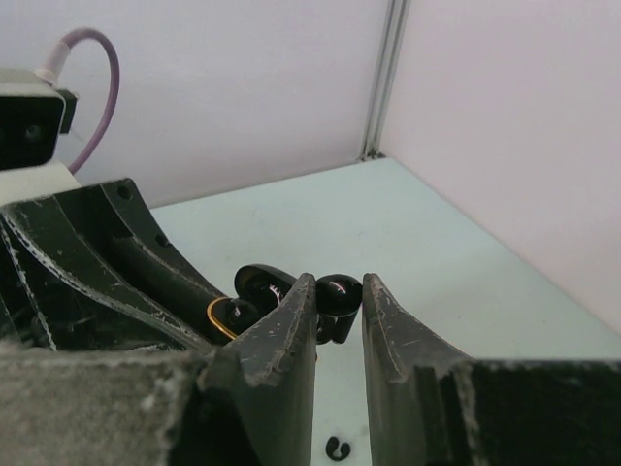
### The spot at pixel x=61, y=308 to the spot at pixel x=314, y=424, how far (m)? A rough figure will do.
0.35

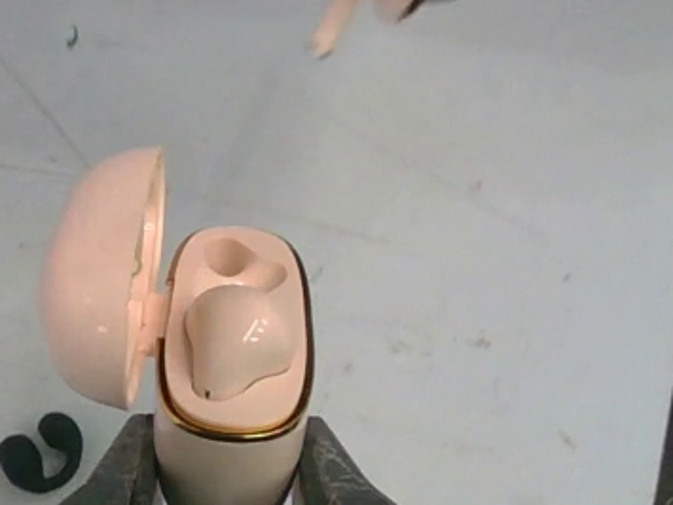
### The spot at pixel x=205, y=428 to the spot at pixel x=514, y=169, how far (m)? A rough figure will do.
0.21

